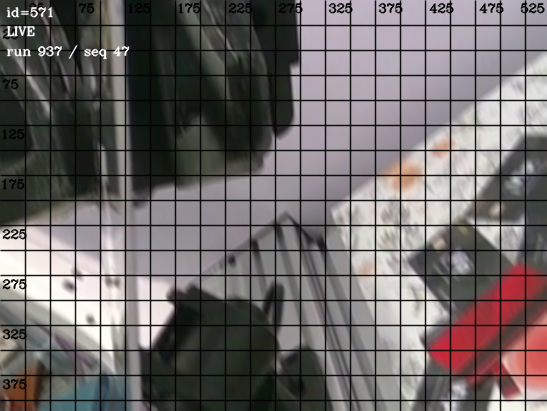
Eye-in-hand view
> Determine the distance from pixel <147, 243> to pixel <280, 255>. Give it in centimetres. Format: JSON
{"answer_cm": 14.6}
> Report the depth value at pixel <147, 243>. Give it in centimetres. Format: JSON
{"answer_cm": 80.9}
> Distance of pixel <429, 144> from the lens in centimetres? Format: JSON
{"answer_cm": 74.0}
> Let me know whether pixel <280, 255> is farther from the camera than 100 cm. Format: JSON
{"answer": false}
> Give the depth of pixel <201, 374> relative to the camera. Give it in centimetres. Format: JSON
{"answer_cm": 45.7}
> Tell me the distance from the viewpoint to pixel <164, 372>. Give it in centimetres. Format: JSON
{"answer_cm": 45.2}
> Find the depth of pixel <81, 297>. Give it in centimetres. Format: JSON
{"answer_cm": 46.8}
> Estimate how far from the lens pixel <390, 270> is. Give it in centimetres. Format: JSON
{"answer_cm": 64.3}
